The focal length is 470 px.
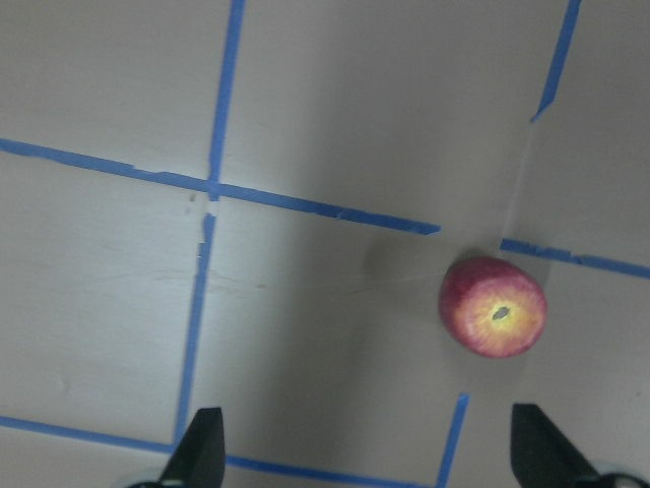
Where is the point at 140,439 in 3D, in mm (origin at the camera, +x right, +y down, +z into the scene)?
(-166, 172, 418)

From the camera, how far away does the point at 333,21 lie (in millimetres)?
349

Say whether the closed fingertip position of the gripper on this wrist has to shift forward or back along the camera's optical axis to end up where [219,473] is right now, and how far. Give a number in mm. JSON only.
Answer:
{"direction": "back", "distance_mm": 20}

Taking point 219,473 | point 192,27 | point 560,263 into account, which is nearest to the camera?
point 219,473

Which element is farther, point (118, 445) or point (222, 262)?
point (118, 445)

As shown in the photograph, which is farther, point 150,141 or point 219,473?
point 150,141

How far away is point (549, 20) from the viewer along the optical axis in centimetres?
35.1

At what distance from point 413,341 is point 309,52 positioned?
248mm

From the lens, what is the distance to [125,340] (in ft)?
1.31

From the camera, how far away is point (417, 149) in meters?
0.37

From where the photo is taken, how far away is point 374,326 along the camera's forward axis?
400 millimetres

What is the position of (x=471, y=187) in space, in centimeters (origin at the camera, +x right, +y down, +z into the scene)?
(11.5, -4.7, 37.6)

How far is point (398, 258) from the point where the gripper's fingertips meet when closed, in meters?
0.24

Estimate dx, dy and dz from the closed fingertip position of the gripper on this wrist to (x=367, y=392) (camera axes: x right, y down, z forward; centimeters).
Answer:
(2.2, 7.1, 25.1)

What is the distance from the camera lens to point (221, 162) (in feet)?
1.21

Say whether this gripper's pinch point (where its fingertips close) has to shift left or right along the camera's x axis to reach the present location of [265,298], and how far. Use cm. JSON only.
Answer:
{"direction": "left", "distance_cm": 6.4}

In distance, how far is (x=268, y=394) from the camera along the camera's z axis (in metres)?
0.41

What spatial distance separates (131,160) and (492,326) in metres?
0.30

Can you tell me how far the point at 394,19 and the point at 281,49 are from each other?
0.09 meters

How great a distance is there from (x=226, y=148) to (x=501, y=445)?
1.154 feet

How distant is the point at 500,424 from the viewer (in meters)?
0.42

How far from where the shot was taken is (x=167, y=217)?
378 mm

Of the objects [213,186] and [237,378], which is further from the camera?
[237,378]

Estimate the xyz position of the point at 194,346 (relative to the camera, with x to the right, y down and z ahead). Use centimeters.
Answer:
(-11.3, 8.5, 40.0)

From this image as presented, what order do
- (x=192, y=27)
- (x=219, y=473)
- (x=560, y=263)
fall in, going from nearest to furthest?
(x=219, y=473) < (x=192, y=27) < (x=560, y=263)

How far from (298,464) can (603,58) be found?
419 millimetres

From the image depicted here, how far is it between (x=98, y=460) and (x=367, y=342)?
26.4cm
